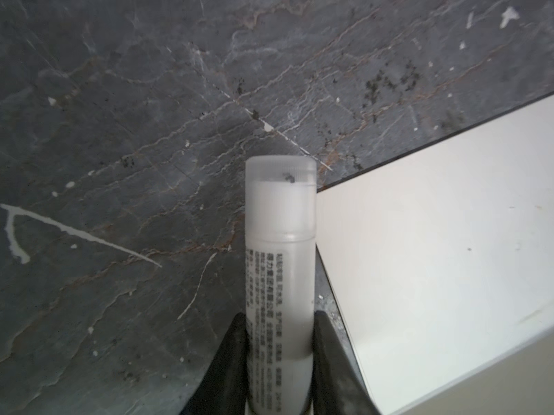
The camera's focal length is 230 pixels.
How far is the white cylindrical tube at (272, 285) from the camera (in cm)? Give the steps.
Real span ≈ 2.2 cm
Endpoints: (245, 285), (314, 285)
Span in pixels = 314 − 245 = 69 px
Depth = focal length × real span ÷ span in pixels = 230 × 2.2 ÷ 69 = 7.3 cm
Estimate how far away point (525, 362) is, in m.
0.121
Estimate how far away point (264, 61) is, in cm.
10.9
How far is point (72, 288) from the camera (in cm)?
10.1
